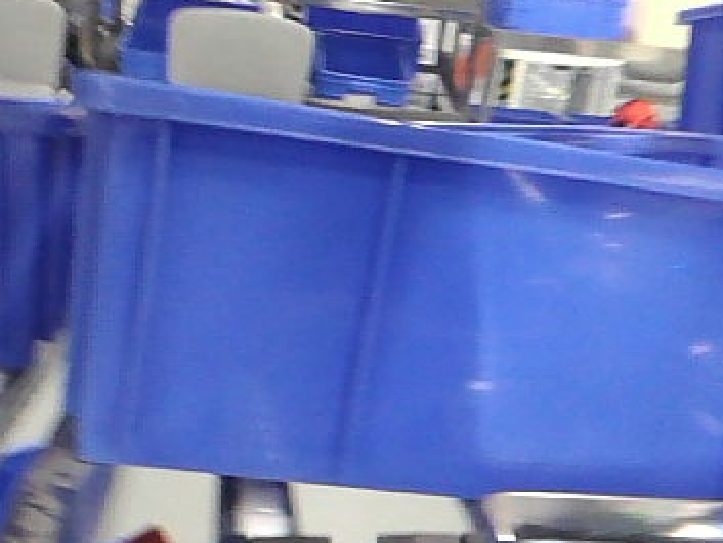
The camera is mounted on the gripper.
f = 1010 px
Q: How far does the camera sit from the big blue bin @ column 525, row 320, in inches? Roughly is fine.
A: 19 inches
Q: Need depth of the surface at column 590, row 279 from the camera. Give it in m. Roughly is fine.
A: 0.48 meters
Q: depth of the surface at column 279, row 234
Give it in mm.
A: 448 millimeters
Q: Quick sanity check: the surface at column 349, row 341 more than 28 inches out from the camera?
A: nope
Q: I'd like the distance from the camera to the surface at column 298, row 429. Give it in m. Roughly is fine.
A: 0.47 meters
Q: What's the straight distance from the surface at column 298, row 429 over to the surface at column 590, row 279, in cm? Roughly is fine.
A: 15 centimeters
